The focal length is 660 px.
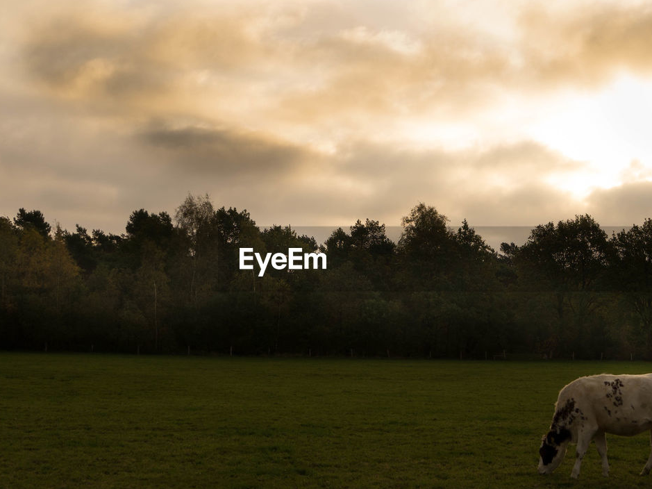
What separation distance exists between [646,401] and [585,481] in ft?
8.10

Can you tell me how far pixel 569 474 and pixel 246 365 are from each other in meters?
55.6

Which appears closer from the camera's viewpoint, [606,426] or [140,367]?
[606,426]

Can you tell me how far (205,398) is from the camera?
117ft

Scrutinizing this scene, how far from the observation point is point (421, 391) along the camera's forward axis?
40857 millimetres

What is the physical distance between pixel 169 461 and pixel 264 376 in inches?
1335

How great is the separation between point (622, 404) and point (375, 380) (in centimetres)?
3558

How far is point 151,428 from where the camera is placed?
2478 cm

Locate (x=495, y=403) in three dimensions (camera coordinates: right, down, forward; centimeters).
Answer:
(877, 826, 3376)

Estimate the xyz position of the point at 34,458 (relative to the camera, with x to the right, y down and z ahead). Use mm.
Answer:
(-8321, 6117, 19127)

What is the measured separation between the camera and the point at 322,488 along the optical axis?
51.7 feet

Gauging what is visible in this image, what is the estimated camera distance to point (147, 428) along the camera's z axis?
2461cm

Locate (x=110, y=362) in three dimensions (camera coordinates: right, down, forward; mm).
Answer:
(-22021, 12192, 68523)

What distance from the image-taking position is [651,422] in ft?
51.9

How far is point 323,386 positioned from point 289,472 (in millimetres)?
26652

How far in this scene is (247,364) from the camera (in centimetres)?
7155

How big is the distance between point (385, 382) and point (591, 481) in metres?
32.7

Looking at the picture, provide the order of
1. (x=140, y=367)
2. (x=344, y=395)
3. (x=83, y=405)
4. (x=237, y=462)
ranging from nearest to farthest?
1. (x=237, y=462)
2. (x=83, y=405)
3. (x=344, y=395)
4. (x=140, y=367)

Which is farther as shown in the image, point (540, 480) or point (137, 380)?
point (137, 380)

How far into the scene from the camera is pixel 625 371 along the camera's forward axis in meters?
64.1

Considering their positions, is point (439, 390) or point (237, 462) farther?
point (439, 390)

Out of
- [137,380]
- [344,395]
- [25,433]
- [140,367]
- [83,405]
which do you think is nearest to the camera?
[25,433]

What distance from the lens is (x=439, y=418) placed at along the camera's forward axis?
1098 inches
